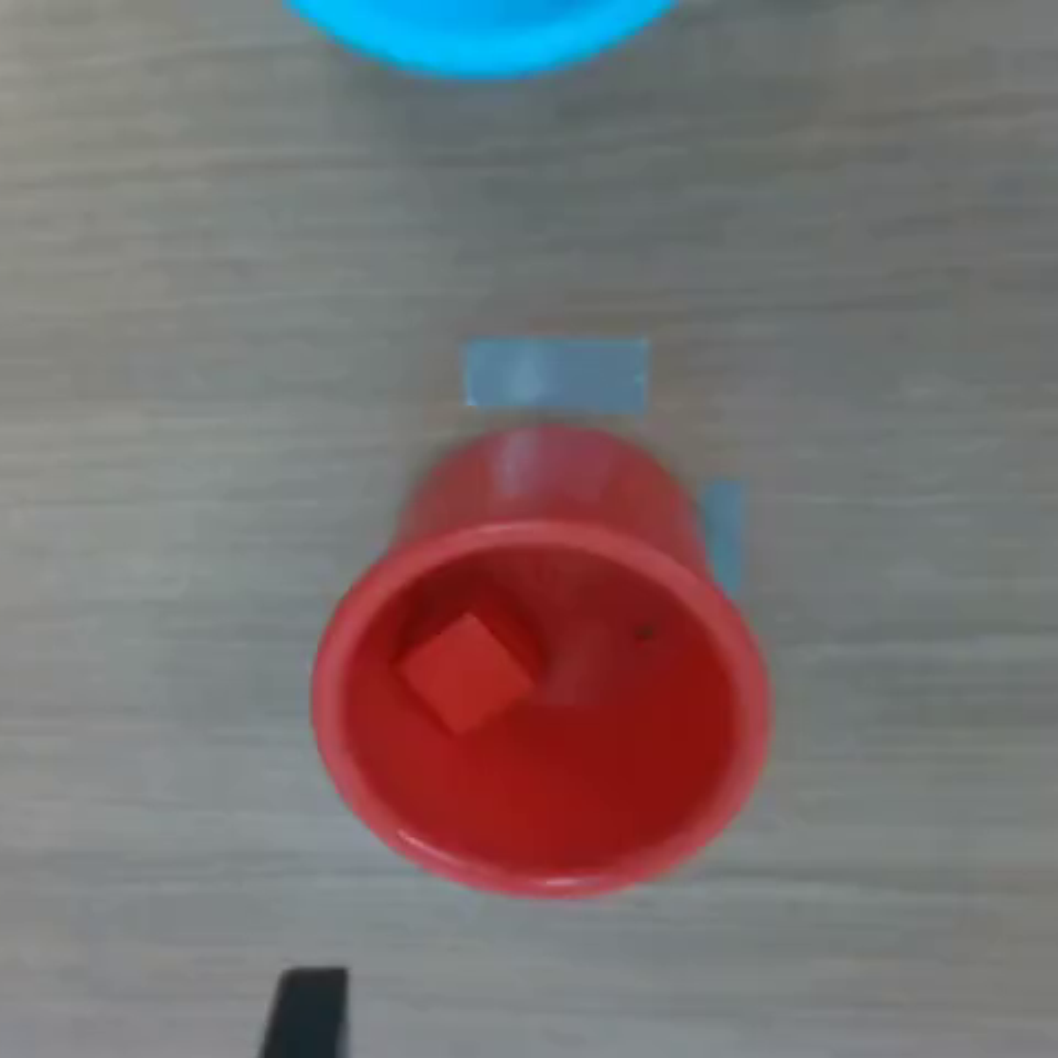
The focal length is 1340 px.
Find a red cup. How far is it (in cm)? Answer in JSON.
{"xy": [543, 717], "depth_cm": 34.4}
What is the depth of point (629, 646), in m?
0.342
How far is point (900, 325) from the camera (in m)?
0.306
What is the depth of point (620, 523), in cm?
26.2
